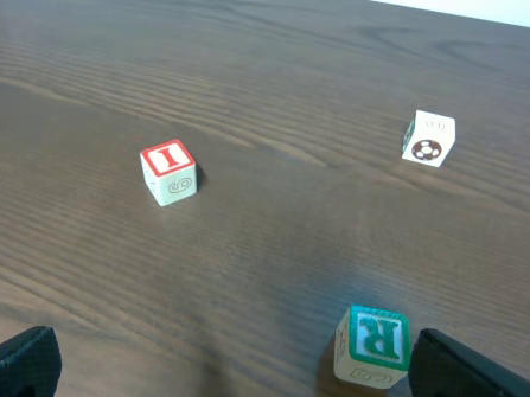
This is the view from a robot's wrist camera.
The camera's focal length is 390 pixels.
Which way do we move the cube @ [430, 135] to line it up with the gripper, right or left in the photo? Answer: Left
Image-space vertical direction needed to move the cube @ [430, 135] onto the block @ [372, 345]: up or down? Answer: Down
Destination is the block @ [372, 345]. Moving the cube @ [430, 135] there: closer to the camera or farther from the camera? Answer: Closer
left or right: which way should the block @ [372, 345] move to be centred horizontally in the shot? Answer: Left
